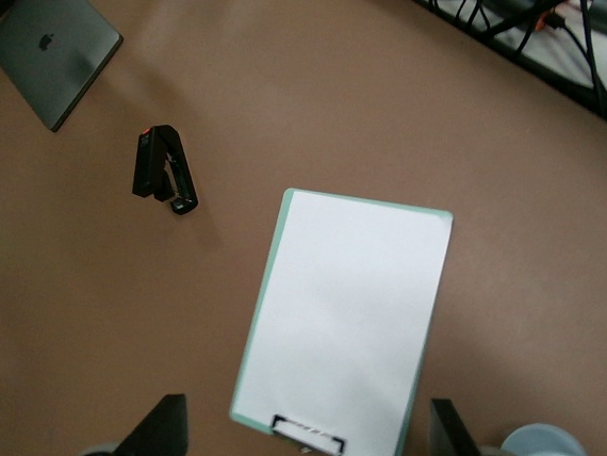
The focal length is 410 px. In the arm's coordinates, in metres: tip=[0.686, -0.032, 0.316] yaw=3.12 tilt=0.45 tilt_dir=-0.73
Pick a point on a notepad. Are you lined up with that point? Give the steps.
Notepad: pixel (334, 351)
Where the gripper would land: (424, 355)
Gap right in the image ≈ -0.106 m
Gap up in the image ≈ 0.005 m
Image right, in the arm's axes = (cos(yaw), sin(yaw)) = (cos(3.12), sin(3.12)) = (-1.000, 0.022)
Image up, in the arm's axes = (-sin(yaw), cos(yaw)) = (-0.022, -1.000)
Move = gap right · image right + gap up · image up = -0.106 · (-1.000, 0.022) + 0.005 · (-0.022, -1.000) = (0.106, -0.007) m
Goal = tip + move = (0.686, -0.032) + (0.106, -0.007) = (0.792, -0.039) m
Distance to move = √(0.106² + (-0.007)²) = 0.106 m
Lined up (within 0.02 m)? 0.106 ≥ 0.02, so no
